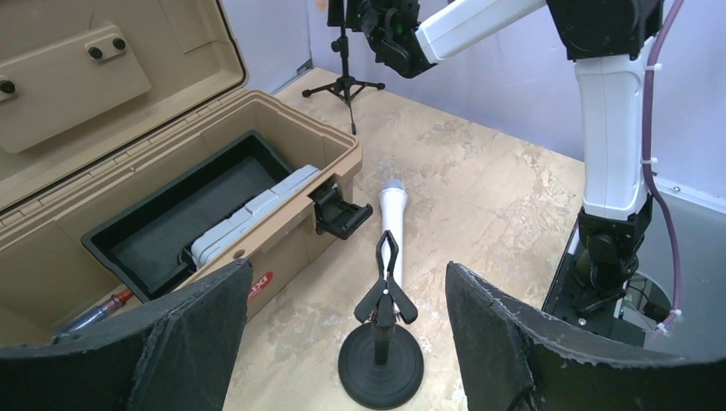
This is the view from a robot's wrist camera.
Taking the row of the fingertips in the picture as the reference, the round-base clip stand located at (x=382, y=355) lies below it.
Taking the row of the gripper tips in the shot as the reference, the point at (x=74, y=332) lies below it.
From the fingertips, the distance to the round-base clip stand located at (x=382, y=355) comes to 327 millimetres.
